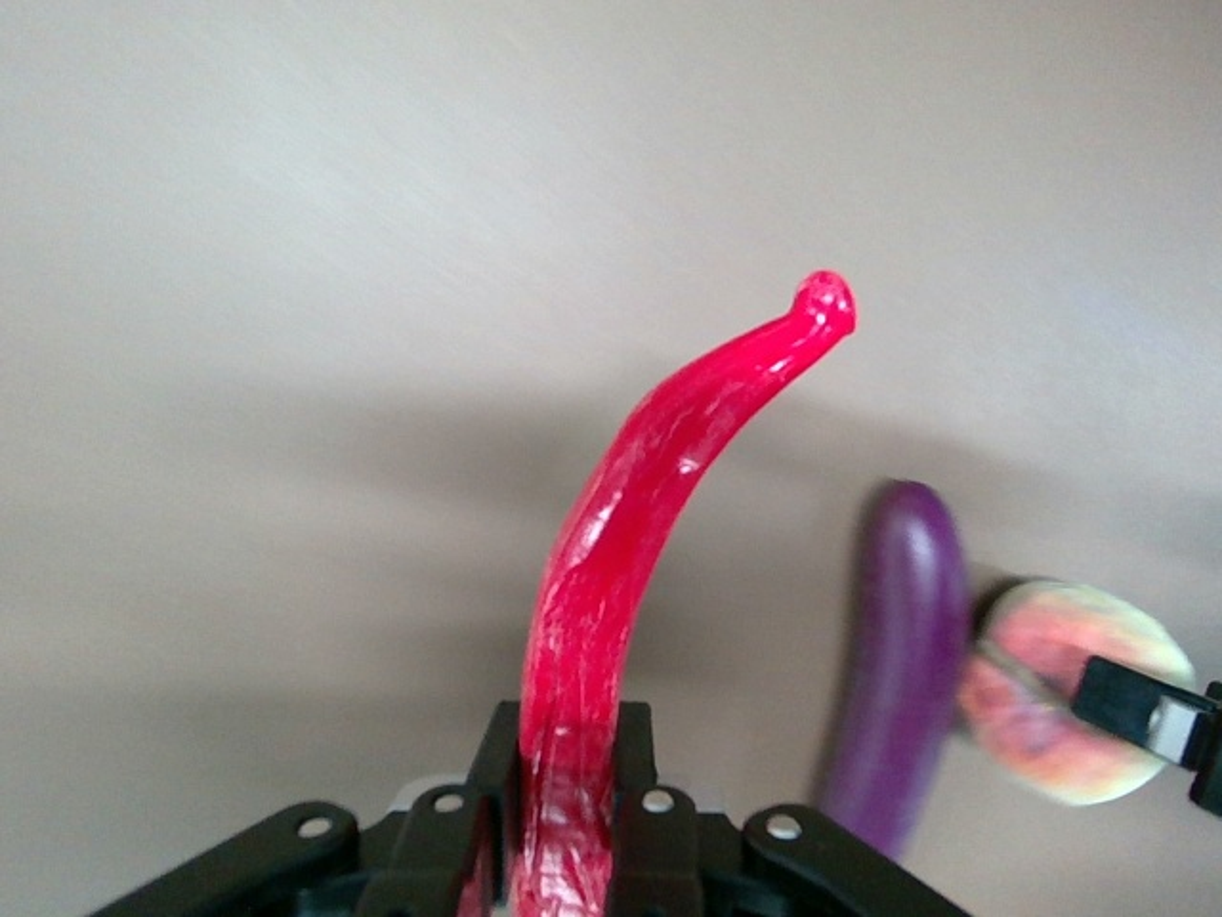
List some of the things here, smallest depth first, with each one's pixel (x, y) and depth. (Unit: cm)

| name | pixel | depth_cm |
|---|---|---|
| purple eggplant | [913, 619] | 26.4 |
| peach | [1022, 675] | 27.9 |

